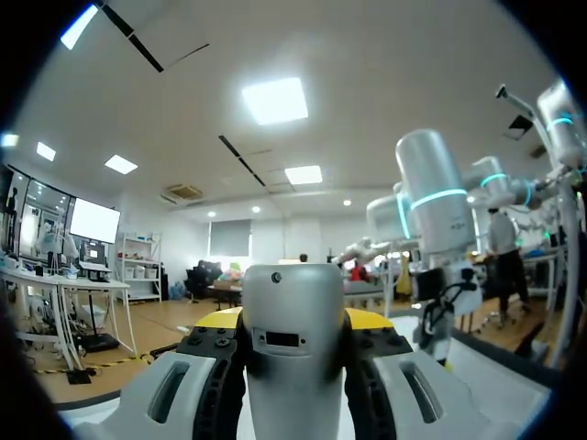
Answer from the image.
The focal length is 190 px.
Pixel (360,140) appears at a camera distance of 2.5 metres.
Relative to the camera, pixel (226,126) sits at a depth of 2.1 metres.
Depth-wise, of pixel (175,318) and pixel (212,196), the nearer is pixel (175,318).
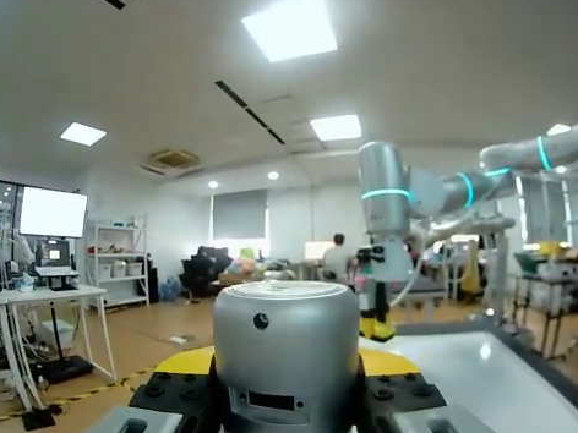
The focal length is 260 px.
Pixel (423,80) appears at a camera distance of 2.1 metres.
Relative to the camera, pixel (338,21) sits at a depth of 1.5 metres.
Depth-wise, of the probe at pixel (287,390) and pixel (355,179), the nearer is the probe at pixel (287,390).
